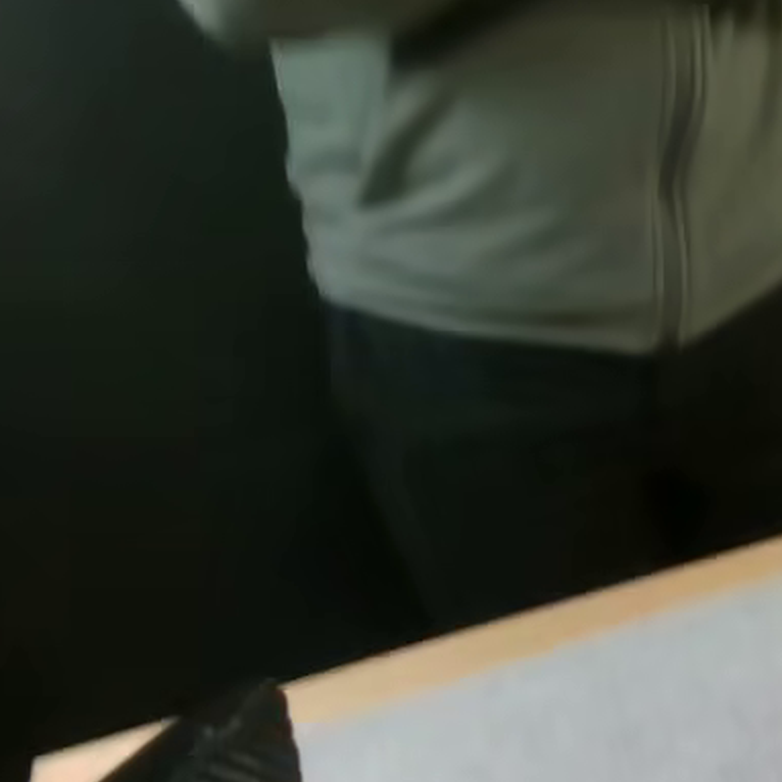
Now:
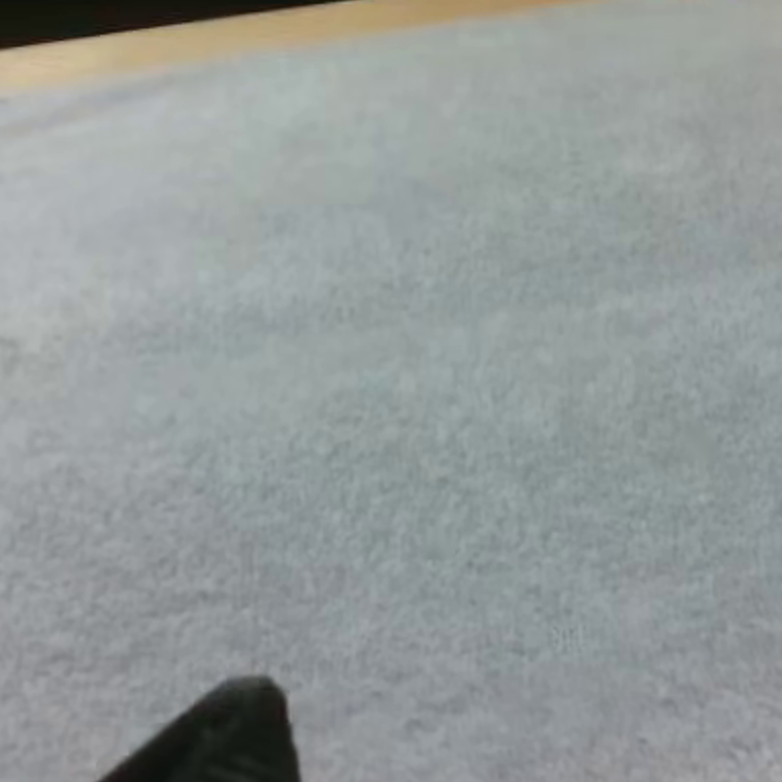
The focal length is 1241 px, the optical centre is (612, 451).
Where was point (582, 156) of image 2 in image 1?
out of view
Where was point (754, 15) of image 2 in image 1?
[767, 633]
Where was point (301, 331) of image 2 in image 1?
out of view
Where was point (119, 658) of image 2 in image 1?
out of view
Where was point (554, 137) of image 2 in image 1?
out of view
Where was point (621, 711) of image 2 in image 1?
out of view
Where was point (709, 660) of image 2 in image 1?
out of view
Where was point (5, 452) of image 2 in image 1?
out of view
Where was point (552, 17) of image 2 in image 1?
[584, 651]
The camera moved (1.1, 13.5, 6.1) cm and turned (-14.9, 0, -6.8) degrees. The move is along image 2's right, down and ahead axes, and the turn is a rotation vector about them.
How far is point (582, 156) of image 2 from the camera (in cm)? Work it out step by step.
In image 1: out of view, so can't triangulate
Estimated depth ≈ 50.3 cm
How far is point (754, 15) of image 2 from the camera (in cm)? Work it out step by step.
In image 1: (767, 633)
Lens distortion: small
With the camera's turn undone = (767, 633) rotated by (14.9, 0, 6.8) degrees = (763, 326)
Disparity in y = 326 - 15 = 311 px
Pixels from centre = 326 - 451 = -125 px
Depth = (focal length · move down - pixels from centre · move ahead) / disparity = (1241 · 13.5 - (-125) · 6.1) / 311 = (16753.5 - (-762.5)) / 311 = 17516 / 311 = 56.3 cm
